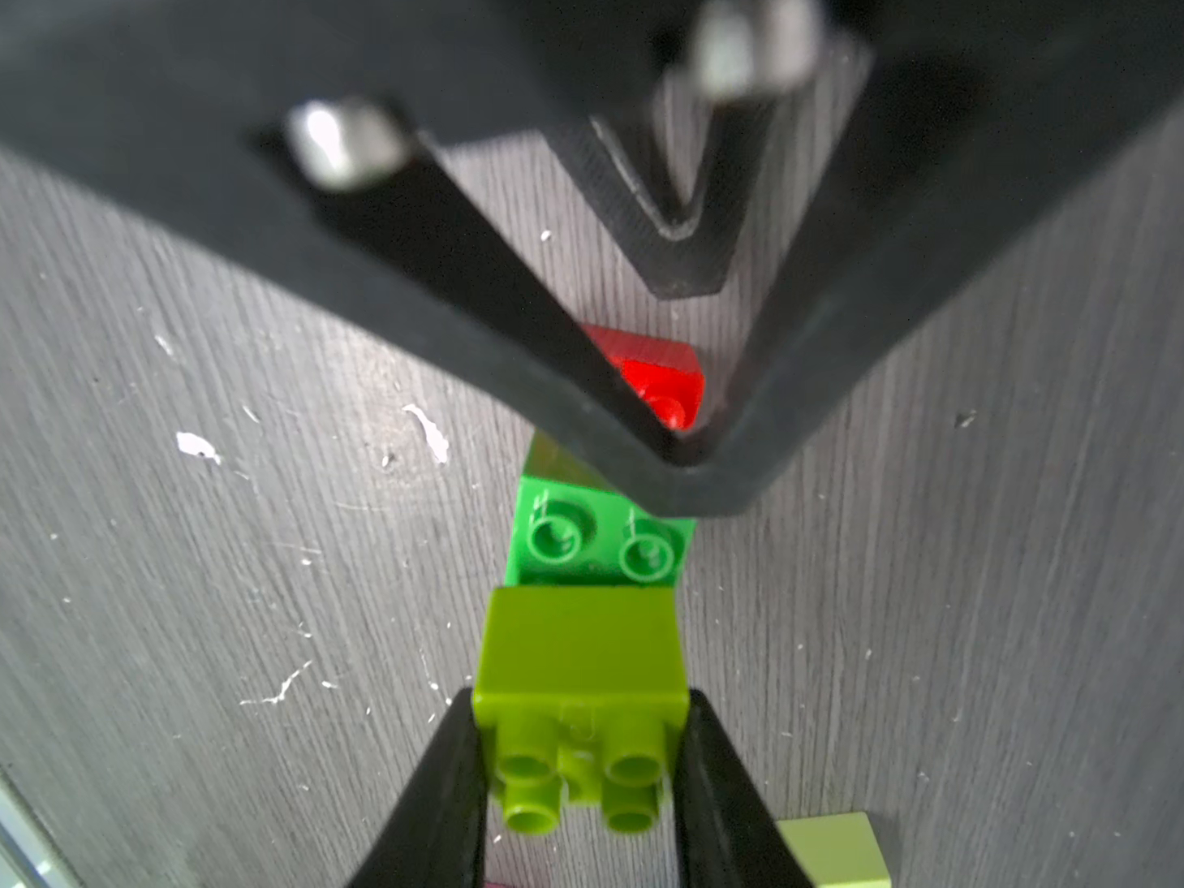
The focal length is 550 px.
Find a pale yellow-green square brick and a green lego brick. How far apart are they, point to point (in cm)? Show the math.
Pale yellow-green square brick: at (831, 842), depth ≈ 17.5 cm
Green lego brick: at (583, 679), depth ≈ 8.1 cm
Offset across the image ≈ 12.1 cm
Depth offset = 17.5 - 8.1 = 9.4 cm
Distance = √(offset across the image² + depth offset²) = √(12.1² + 9.4²) = 15.3 cm
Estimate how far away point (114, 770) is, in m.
0.19
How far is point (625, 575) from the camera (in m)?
0.10
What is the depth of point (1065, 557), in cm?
14.0
